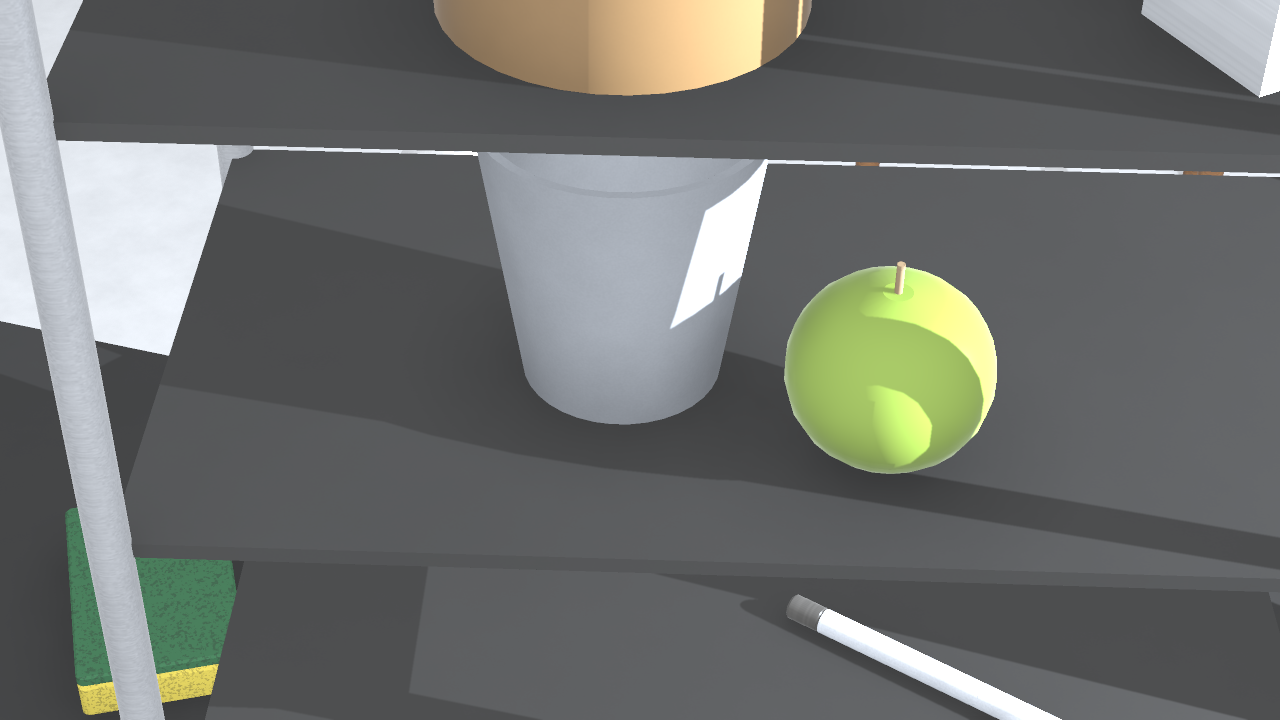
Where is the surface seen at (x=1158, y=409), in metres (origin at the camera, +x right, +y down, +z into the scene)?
(0.165, 0.016, 0.692)

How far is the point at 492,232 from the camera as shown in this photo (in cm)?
76.3

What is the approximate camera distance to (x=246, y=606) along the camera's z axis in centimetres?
82.3

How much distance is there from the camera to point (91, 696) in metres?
0.970

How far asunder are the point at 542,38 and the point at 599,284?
0.341ft

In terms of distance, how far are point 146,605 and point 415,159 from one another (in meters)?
0.308

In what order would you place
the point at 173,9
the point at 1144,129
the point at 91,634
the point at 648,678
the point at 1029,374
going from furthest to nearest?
the point at 91,634, the point at 648,678, the point at 1029,374, the point at 173,9, the point at 1144,129

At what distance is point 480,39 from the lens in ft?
1.862

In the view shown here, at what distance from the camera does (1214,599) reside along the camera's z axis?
0.832 m

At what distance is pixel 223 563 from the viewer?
102.0cm

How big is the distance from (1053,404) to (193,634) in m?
0.456

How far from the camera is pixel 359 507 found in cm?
65.2

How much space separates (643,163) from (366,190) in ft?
0.418

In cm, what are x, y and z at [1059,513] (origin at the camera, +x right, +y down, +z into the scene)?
(12.6, 4.6, 65.4)

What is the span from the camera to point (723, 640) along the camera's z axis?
81.2cm

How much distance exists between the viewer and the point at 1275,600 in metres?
1.045

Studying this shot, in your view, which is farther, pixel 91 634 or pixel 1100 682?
pixel 91 634

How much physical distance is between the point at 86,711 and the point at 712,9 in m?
0.559

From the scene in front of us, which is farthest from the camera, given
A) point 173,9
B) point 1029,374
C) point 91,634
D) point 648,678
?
point 91,634

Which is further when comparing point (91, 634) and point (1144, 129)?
point (91, 634)

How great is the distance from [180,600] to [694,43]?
0.535 m

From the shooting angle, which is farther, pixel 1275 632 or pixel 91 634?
pixel 91 634

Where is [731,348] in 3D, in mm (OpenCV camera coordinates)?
(30, -4, 714)
